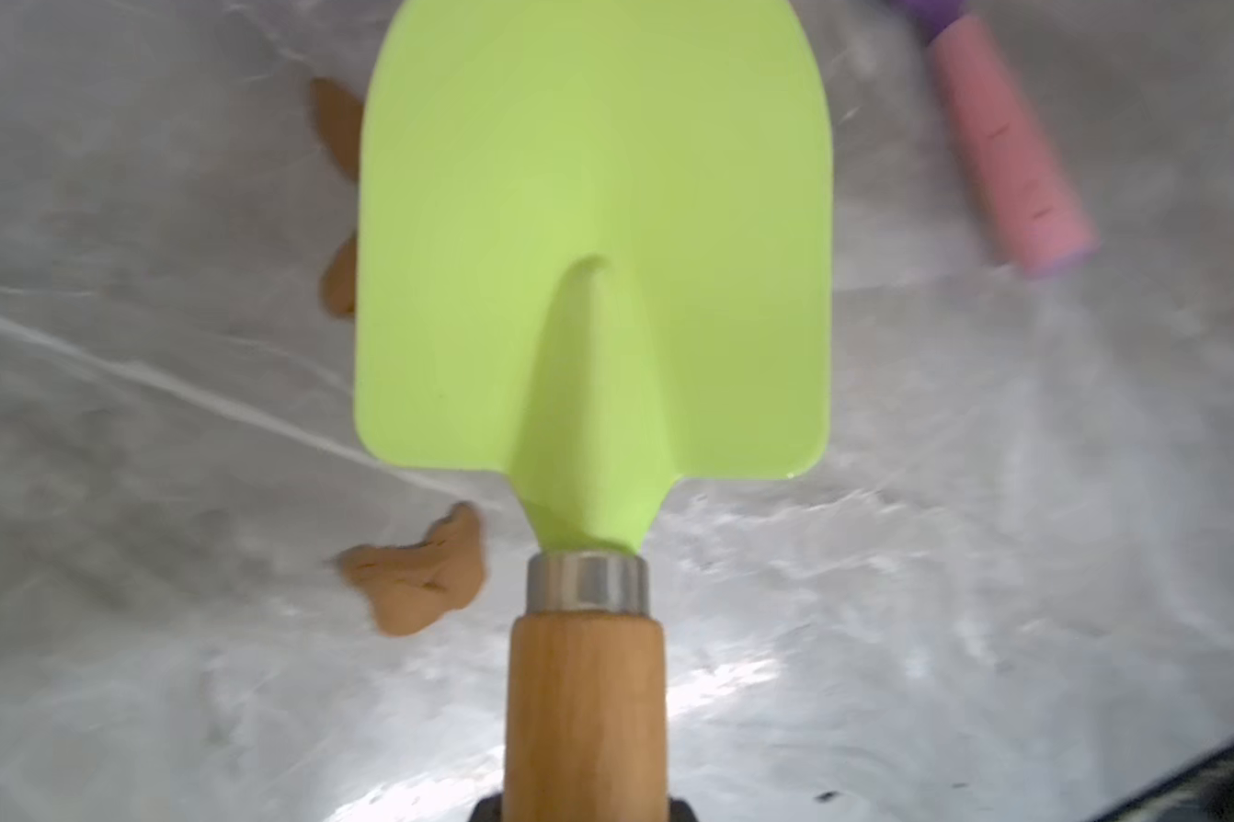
**Question:** Is it correct to say that the green hand trowel sits nearer to the camera than the pink handle?
**Answer:** Yes

**Question:** After a horizontal mirror of the image, is the pink handle found to the left or right of the green hand trowel?
**Answer:** Left

**Question:** Advising a photographer using on-camera flash on two matching objects: which risks being overexposed, the green hand trowel or the pink handle?
**Answer:** The green hand trowel

**Question:** For a grab at the centre of this view, which way should the robot correct to get the pink handle, right or left?
**Answer:** Right

